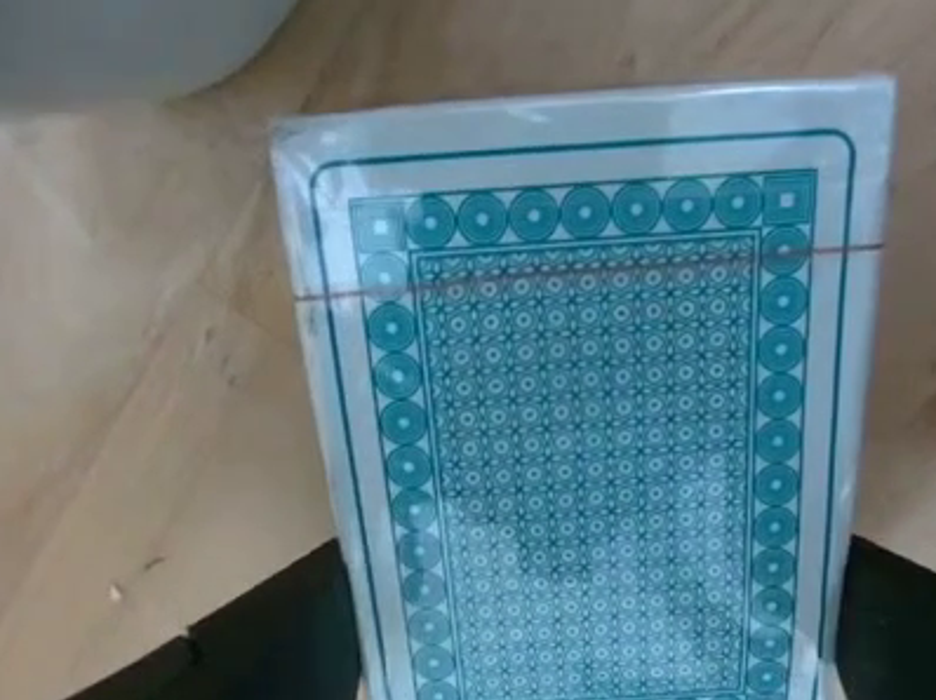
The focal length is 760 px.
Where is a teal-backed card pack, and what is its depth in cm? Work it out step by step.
Position in the image: (589, 423)
Endpoints: (322, 454), (861, 416)
Span in the image = sqrt((861 - 322)^2 + (454 - 416)^2) = 540 px
Actual span: about 6.0 cm
Distance = focal length * actual span / span in the image = 760 * 6.0 / 540 = 8.4 cm
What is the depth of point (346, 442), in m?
0.084
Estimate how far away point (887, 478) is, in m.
0.102
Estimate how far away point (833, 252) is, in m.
0.077
